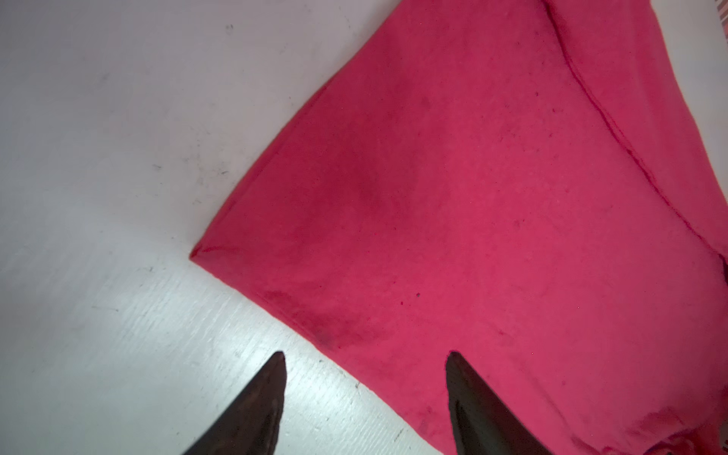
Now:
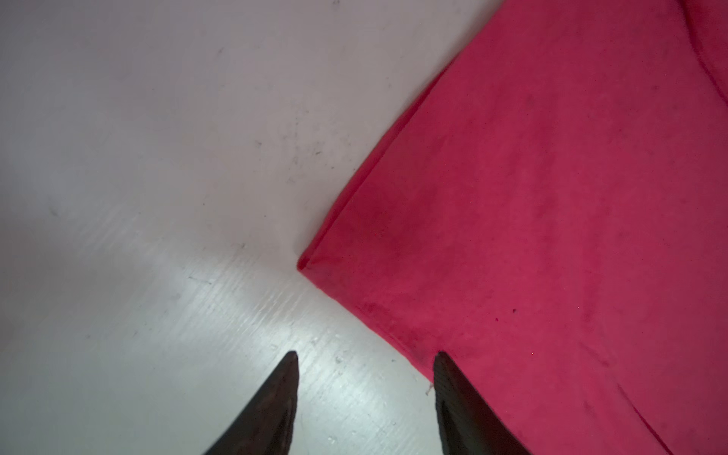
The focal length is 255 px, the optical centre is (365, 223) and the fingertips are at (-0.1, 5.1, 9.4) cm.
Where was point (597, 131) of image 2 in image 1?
[489, 130]
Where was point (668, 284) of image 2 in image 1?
[559, 262]
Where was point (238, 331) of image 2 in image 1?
[152, 354]
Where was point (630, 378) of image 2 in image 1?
[530, 347]
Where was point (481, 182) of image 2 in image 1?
[381, 176]
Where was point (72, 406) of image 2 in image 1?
out of view
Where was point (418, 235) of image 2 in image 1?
[321, 225]
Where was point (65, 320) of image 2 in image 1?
out of view
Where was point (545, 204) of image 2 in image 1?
[444, 197]
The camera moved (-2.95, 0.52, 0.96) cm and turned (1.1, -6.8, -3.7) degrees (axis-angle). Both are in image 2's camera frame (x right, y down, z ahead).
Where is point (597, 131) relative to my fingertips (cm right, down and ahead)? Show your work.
Match in image 1: (489, 130)
Lens distortion: small
Corrected for the turn = (489, 130) rotated by (-1.1, 6.8, 3.7) degrees = (534, 139)
Parallax in x = 534 - 597 = -63 px
Pixels from centre = 534 - 365 = 169 px
Depth = (focal length * move right - pixels from centre * move ahead) / parallax = (255 * (-2.95) - 169 * 0.96) / (-63) = (-752.25 - 162.24) / (-63) = -914.49 / (-63) = 14.5 cm
Right of the camera: about 13.2 cm
Down from the camera: about -4.9 cm
From the fingertips = (right, down, depth) - fingertips = (13.2, -4.9, 14.5) - (-0.1, 5.1, 9.4) = (13.3, -10.0, 5.1) cm
If I closed now, would that point be between the fingertips? no
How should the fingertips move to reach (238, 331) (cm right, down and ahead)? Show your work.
Match in image 1: (152, 354)
Lens distortion: small
Corrected for the turn = (152, 354) rotated by (-1.1, 6.8, 3.7) degrees = (190, 337)
Parallax in x = 190 - 238 = -48 px
Pixels from centre = 190 - 365 = -175 px
Depth = (focal length * move right - pixels from centre * move ahead) / parallax = (255 * (-2.95) - (-175) * 0.96) / (-48) = (-752.25 - (-168)) / (-48) = -584.25 / (-48) = 12.2 cm
Right of the camera: about -6.1 cm
Down from the camera: about 4.8 cm
From the fingertips = (right, down, depth) - fingertips = (-6.1, 4.8, 12.2) - (-0.1, 5.1, 9.4) = (-6.0, -0.3, 2.8) cm
If I closed now, would that point be between the fingertips? no
